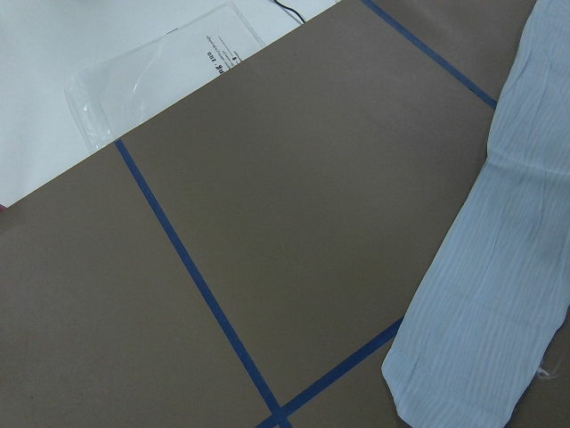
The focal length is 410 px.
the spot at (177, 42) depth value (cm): 76
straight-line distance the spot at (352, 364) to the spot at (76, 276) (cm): 33
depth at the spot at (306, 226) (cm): 47
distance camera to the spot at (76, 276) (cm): 48
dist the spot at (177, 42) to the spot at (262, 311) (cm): 56
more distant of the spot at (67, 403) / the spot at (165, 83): spot at (165, 83)
